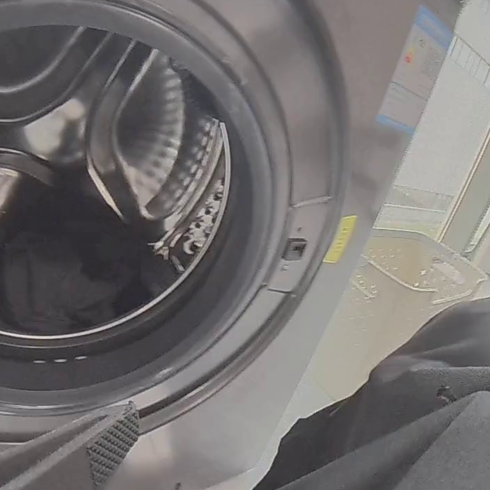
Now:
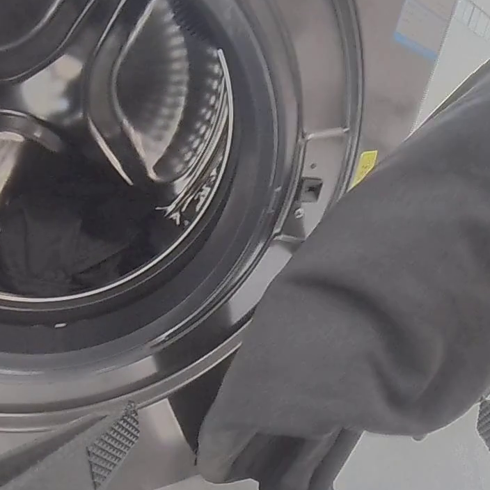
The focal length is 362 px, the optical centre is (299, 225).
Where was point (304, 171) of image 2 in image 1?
[291, 234]
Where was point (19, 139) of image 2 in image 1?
[16, 174]
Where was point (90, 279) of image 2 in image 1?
[88, 317]
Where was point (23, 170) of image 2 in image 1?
[19, 203]
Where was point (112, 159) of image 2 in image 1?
[106, 196]
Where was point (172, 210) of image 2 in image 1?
[161, 246]
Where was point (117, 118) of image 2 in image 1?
[115, 160]
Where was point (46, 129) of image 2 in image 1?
[44, 166]
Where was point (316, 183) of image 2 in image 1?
[301, 243]
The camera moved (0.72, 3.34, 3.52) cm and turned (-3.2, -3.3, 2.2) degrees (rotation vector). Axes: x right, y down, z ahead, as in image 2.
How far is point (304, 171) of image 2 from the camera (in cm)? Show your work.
Match in image 1: (291, 234)
Lens distortion: small
Without the rotation = (291, 234) rotated by (3.2, 3.3, -2.2) degrees = (312, 214)
Parallax in y = 214 - 171 = 43 px
Pixels from centre = 214 - 225 = -11 px
Depth = (focal length * move down - pixels from centre * move ahead) / parallax = (362 * 3.34 - (-11) * 3.52) / 43 = (1209.08 - (-38.72)) / 43 = 1247.8 / 43 = 29.0 cm
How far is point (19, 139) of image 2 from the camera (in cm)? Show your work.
Match in image 1: (16, 174)
Lens distortion: too large to triangulate
Depth ~ 37.5 cm
